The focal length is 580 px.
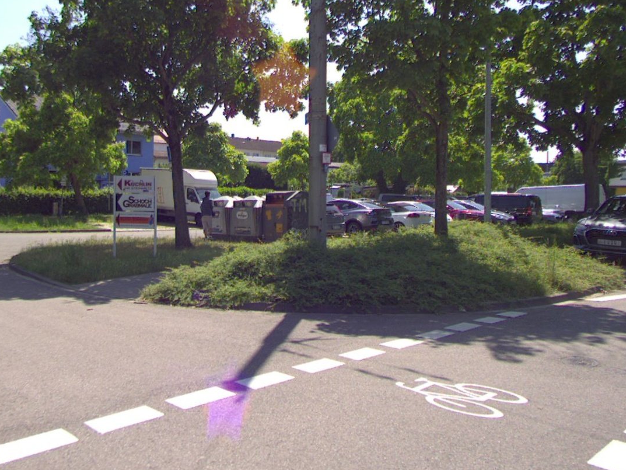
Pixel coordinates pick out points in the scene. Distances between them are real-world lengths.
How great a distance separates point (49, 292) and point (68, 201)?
30085 millimetres

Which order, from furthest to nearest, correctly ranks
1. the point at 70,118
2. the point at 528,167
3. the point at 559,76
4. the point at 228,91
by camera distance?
the point at 528,167 > the point at 70,118 > the point at 559,76 > the point at 228,91

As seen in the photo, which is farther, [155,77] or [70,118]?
[70,118]

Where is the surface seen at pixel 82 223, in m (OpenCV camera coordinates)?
(-10.86, -0.48, 26.03)

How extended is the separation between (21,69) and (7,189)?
731 inches

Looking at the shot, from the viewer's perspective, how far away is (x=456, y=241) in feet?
40.4

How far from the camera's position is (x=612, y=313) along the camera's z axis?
881 cm

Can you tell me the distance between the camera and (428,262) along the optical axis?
968cm

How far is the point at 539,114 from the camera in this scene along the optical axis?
21.7m

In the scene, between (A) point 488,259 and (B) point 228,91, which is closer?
(A) point 488,259

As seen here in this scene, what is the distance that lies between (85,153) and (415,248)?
21.7m

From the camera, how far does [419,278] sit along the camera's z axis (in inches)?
363

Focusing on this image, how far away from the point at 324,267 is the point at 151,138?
1313cm

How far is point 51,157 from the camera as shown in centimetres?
2721

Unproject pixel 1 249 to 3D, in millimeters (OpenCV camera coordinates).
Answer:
(-9135, 447, 15850)

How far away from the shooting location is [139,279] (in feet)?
34.0

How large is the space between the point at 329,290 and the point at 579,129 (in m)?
18.8

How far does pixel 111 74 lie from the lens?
551 inches

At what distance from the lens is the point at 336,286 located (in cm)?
861

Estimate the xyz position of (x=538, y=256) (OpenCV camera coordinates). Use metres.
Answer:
(4.26, 0.37, 12.18)

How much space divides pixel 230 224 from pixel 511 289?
12.6 meters

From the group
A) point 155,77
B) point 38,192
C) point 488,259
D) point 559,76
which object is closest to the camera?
point 488,259

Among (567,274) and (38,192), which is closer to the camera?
(567,274)
